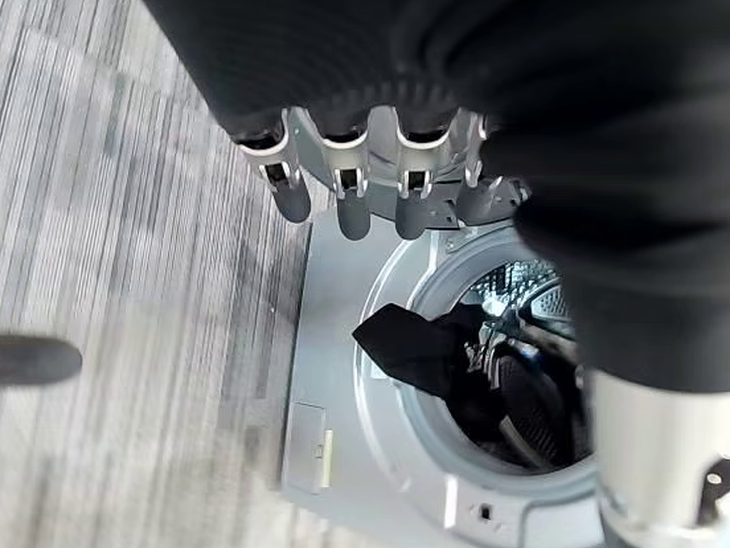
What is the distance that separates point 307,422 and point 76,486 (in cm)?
30.6

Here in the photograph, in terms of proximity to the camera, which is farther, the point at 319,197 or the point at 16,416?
the point at 319,197

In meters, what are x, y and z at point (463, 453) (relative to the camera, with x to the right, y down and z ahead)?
(0.125, 0.227, 0.505)

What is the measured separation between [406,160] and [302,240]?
26.60 inches

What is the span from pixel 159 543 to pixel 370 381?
1.256 feet

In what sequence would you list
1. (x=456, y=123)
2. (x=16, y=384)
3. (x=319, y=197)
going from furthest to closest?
(x=319, y=197), (x=16, y=384), (x=456, y=123)

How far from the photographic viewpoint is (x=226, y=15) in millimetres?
64

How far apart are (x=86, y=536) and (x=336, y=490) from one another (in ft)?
1.065

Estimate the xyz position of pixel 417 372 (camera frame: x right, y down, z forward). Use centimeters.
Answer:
(7.3, 13.7, 56.4)

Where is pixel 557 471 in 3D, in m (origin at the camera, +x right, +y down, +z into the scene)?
(0.208, 0.214, 0.426)

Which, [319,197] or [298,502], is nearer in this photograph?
[298,502]

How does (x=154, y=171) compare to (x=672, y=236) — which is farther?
(x=154, y=171)

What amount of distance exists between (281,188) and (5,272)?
52.0 centimetres

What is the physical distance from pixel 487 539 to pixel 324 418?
0.289m

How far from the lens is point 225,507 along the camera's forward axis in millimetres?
655

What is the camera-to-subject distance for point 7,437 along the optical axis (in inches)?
19.15

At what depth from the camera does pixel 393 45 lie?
0.210 ft

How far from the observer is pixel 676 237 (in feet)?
0.171

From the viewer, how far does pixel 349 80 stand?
72 millimetres

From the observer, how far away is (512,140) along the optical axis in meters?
0.064

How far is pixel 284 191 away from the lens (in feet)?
0.492

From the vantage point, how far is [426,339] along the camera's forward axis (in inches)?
22.63

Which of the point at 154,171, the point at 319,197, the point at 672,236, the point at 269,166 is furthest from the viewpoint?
the point at 319,197
